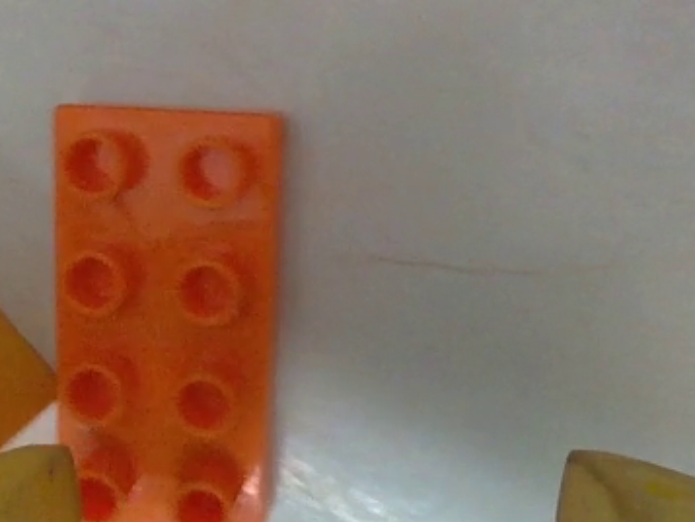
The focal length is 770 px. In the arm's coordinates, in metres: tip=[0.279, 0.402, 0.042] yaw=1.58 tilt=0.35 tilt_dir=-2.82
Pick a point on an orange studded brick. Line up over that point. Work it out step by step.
Orange studded brick: pixel (168, 320)
Where the gripper would land: (337, 411)
Error right in the picture ~ -0.023 m
Error up in the picture ~ 0.016 m
Picture right, in the arm's axes = (cos(yaw), sin(yaw)) = (cos(1.58), sin(1.58)) = (-0.009, 1.000)
Picture up, in the arm's axes = (-sin(yaw), cos(yaw)) = (-1.000, -0.009)
Move = error right * picture right + error up * picture up = -0.023 * (-0.009, 1.000) + 0.016 * (-1.000, -0.009) = (-0.016, -0.023) m
Goal = tip + move = (0.279, 0.402) + (-0.016, -0.023) = (0.263, 0.379) m
Distance to move = sqrt((-0.016)**2 + (-0.023)**2) = 0.028 m
Lined up to begin with (within 0.02 m)? 0.028 >= 0.02, so no
